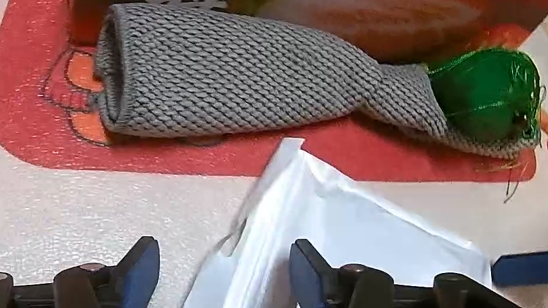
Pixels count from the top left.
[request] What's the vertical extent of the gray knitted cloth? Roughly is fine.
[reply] 0.04 meters
